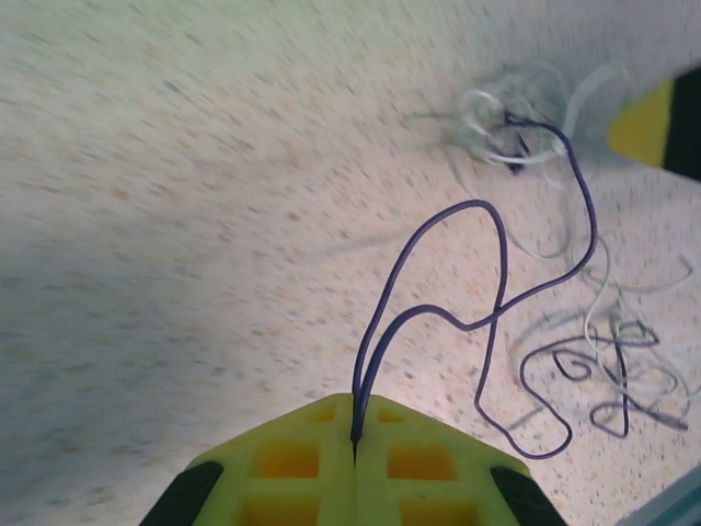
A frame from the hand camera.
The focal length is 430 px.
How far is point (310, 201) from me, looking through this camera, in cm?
18.9 centimetres.

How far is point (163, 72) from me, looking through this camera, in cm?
17.8 centimetres.

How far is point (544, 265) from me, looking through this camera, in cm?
22.8 centimetres.

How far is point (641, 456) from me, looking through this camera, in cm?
22.4 centimetres.

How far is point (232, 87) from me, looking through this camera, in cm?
18.7 centimetres.

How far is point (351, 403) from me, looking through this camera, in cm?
8.6 centimetres.

